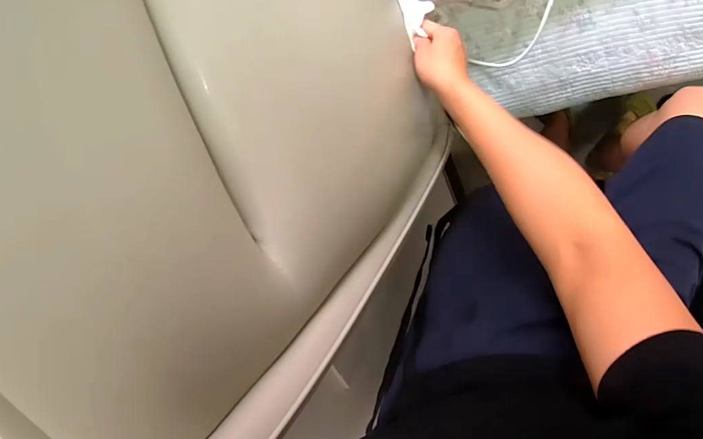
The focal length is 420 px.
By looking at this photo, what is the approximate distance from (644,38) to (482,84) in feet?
0.853

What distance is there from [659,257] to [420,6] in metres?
0.406

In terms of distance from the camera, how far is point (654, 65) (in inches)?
17.60

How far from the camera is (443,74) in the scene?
0.417 m

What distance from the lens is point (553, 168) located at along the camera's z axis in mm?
325

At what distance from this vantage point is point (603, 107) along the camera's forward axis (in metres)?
0.892

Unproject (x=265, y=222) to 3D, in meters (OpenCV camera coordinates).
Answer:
(-0.064, 0.002, 0.305)

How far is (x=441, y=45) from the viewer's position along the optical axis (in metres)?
0.434

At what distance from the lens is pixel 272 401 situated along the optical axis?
0.968 ft

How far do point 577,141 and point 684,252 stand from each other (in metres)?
0.729

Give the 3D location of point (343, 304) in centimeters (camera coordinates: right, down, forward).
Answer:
(-0.7, 7.5, 36.6)

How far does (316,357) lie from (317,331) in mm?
25

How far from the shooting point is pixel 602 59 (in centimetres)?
47.4

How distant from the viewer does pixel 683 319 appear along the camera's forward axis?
20.6 centimetres

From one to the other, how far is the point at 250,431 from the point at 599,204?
0.325 metres

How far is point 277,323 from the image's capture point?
1.044ft

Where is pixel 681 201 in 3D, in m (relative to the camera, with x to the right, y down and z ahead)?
(0.365, -0.014, 0.354)

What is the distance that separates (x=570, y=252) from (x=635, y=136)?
38.7 cm
